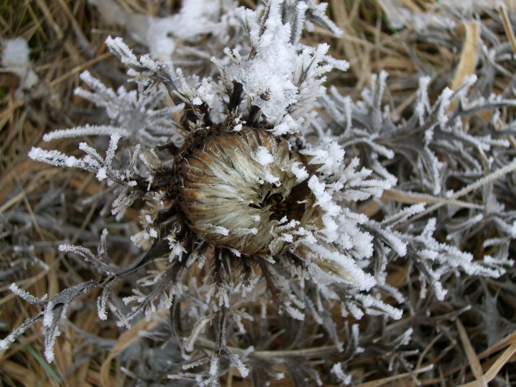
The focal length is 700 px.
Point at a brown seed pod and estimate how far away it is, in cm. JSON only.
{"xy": [247, 192], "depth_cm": 19.7}
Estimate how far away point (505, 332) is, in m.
0.258
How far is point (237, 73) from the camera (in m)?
0.207
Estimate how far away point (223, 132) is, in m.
0.204
